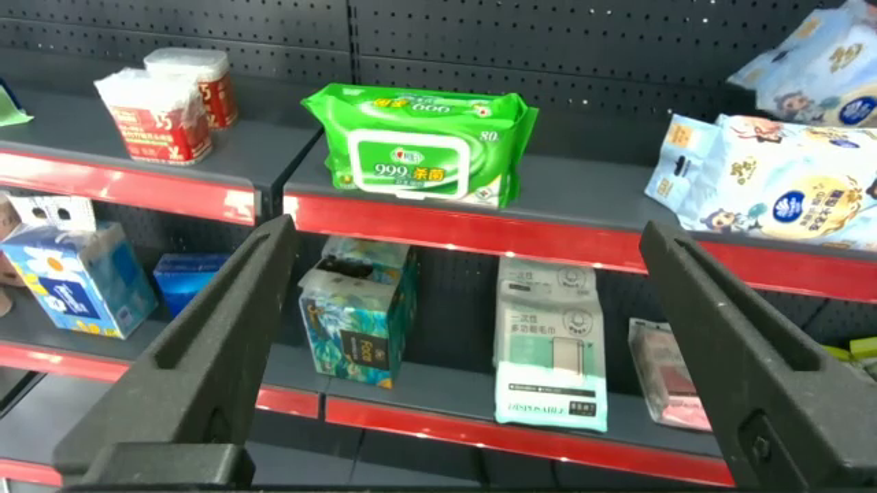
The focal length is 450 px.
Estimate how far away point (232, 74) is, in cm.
69.3
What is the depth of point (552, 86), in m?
0.646
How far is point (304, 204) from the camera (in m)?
0.470
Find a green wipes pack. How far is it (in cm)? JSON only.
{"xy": [425, 144], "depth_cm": 40.9}
